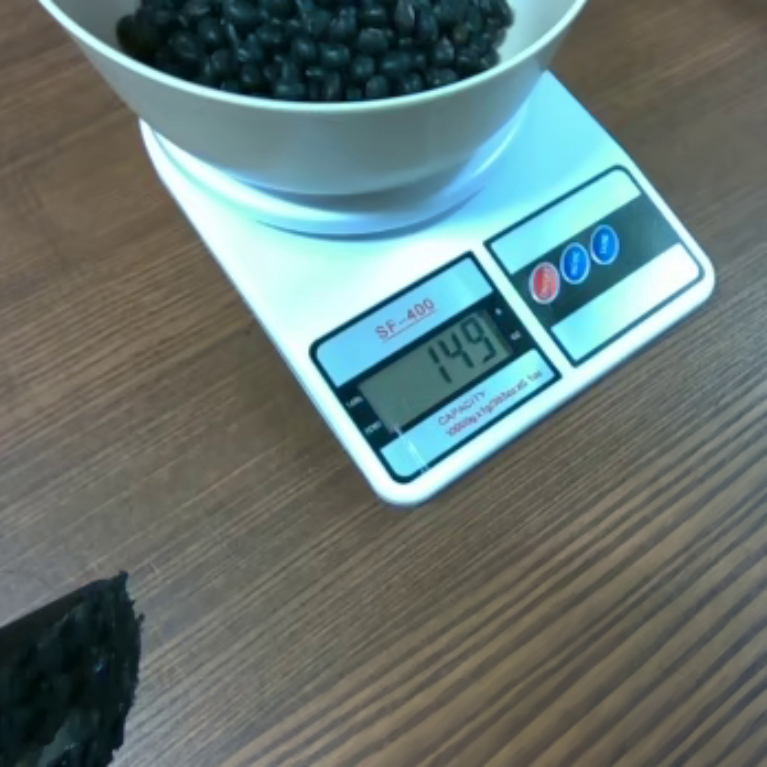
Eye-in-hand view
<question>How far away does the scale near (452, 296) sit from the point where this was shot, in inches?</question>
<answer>around 9.8 inches</answer>
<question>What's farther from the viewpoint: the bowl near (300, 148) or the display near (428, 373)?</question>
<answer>the display</answer>
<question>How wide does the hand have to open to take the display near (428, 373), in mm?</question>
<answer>around 20 millimeters</answer>
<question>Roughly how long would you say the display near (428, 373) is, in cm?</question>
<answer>around 5.0 centimeters</answer>
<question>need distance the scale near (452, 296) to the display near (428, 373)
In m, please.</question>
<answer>around 0.029 meters</answer>
